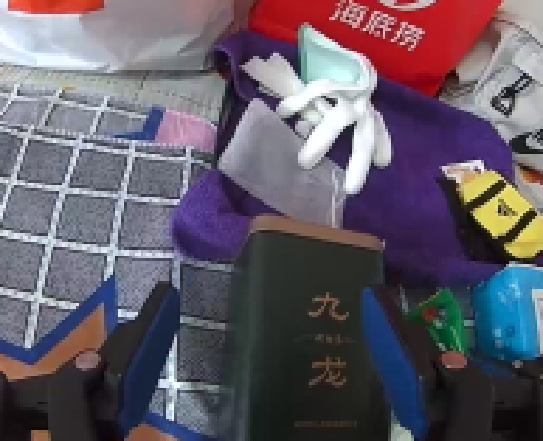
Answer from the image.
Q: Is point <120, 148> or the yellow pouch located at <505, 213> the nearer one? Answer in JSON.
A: {"estimate": "point <120, 148>"}
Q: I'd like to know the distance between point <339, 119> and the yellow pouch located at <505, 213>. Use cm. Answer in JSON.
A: {"estimate_cm": 19.5}
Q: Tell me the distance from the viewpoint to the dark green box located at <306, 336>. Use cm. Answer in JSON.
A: {"estimate_cm": 16.0}
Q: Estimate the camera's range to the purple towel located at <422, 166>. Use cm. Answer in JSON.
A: {"estimate_cm": 34.3}
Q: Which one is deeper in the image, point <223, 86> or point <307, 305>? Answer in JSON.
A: {"estimate": "point <223, 86>"}
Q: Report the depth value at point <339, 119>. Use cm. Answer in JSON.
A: {"estimate_cm": 27.8}
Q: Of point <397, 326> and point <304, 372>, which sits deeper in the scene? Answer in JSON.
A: {"estimate": "point <304, 372>"}
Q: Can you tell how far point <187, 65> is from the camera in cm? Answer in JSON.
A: {"estimate_cm": 28.7}
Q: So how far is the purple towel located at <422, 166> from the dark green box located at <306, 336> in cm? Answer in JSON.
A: {"estimate_cm": 25.4}
